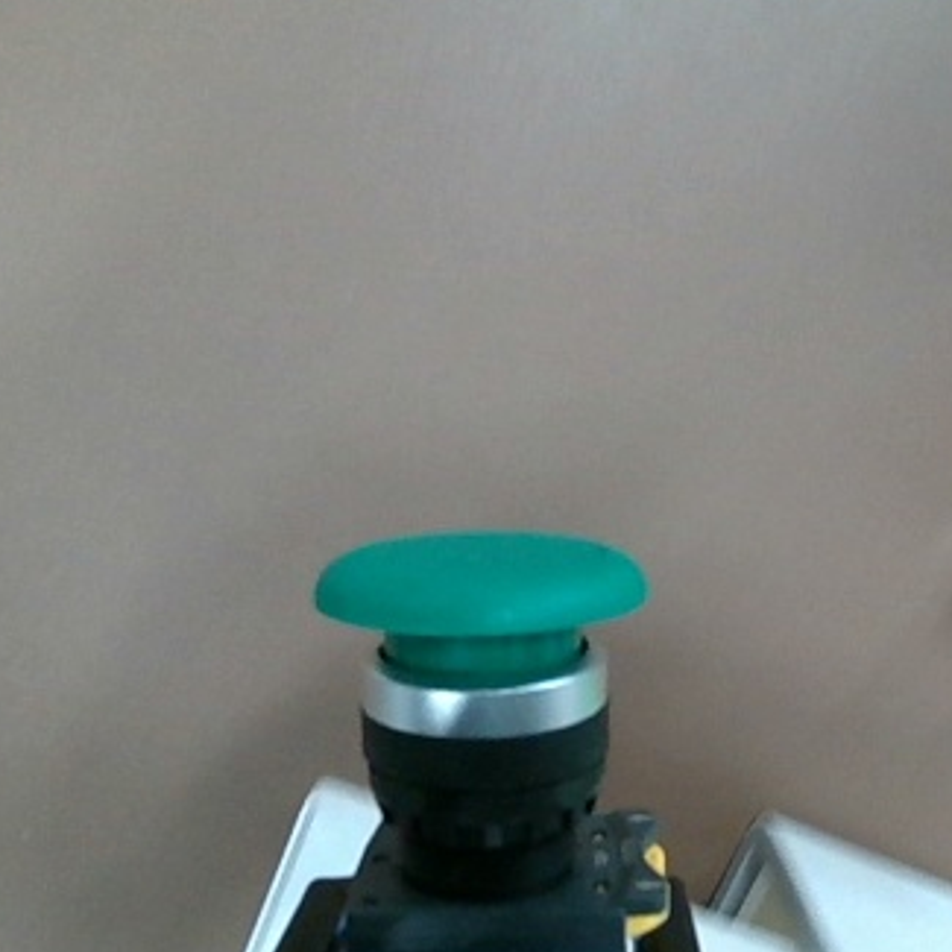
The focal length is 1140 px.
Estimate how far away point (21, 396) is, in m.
0.41
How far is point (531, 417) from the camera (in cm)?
42.2
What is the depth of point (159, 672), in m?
0.44
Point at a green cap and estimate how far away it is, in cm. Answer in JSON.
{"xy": [478, 584], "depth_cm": 13.7}
